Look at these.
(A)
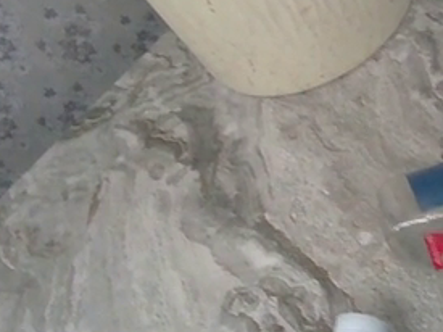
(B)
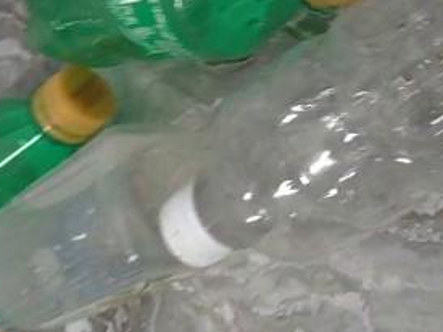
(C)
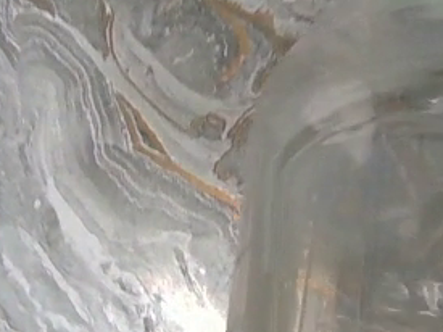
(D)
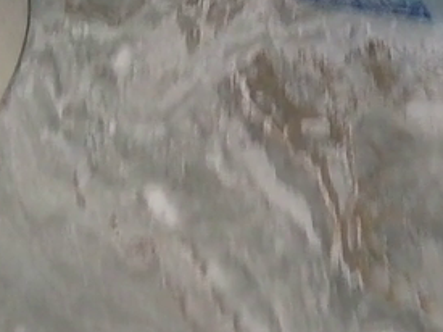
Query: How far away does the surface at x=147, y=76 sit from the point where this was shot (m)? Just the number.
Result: 0.385
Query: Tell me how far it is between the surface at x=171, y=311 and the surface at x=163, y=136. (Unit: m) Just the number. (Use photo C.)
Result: 0.044
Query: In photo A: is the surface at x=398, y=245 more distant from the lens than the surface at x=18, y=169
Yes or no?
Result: No.
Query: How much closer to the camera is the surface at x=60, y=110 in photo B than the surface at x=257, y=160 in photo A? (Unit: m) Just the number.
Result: 0.249
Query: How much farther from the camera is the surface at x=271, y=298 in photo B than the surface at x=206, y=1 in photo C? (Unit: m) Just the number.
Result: 0.100
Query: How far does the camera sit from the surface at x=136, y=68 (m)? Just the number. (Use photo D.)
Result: 0.394
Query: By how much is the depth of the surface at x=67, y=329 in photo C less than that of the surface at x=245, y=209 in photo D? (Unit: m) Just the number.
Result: 0.131
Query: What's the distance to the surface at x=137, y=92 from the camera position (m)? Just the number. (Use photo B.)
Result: 0.309
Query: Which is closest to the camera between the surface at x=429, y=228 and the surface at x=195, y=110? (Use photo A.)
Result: surface at x=429, y=228
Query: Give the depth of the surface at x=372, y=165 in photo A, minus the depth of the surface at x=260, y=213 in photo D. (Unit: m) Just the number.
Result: 0.163
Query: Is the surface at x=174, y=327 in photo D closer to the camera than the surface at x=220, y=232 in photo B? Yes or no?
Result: No.
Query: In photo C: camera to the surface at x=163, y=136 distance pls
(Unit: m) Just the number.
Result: 0.162
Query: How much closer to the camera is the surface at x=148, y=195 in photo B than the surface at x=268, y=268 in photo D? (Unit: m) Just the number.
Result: 0.063
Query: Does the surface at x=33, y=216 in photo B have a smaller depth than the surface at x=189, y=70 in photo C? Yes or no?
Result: No.
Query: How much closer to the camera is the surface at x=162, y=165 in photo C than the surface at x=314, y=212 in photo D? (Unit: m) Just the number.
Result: 0.121
